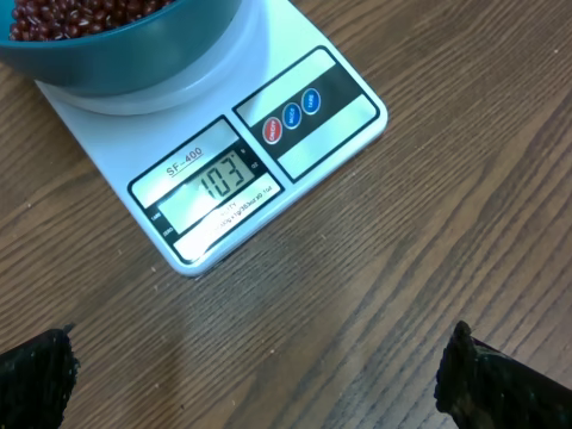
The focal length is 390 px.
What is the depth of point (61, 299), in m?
0.216
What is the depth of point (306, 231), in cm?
22.2
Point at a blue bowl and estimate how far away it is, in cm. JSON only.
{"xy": [110, 63], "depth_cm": 15.8}
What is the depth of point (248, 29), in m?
0.220
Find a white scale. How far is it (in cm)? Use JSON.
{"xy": [212, 147], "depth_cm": 21.5}
